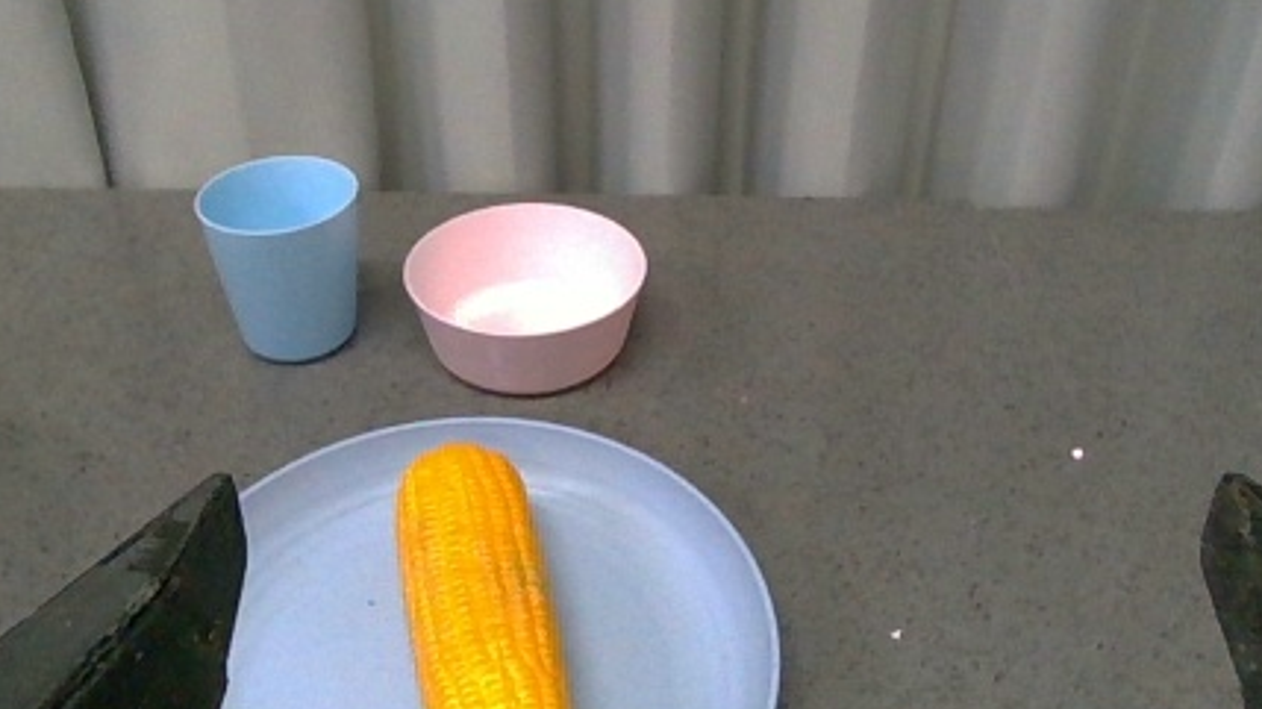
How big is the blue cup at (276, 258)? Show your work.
Real size ≈ 10.4 cm
Edge pixels: (276, 157), (276, 360)
Apparent size = 360 − 157 = 203 px
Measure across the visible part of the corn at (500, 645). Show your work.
Real size ≈ 4.7 cm
Edge pixels: (414, 661), (556, 636)
Apparent size = √((556 − 414)² + (661 − 636)²) = 144 px
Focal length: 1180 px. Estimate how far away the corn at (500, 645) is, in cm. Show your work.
Depth = focal length × real size / apparent size = 1180 × 4.7 / 144 = 38.5 cm
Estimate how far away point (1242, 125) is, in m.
0.693
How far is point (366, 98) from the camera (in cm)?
72.6
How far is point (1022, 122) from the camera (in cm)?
71.0
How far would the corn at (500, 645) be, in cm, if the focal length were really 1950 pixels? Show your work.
Depth = focal length × real size / apparent size = 1950 × 4.7 / 144 = 63.6 cm
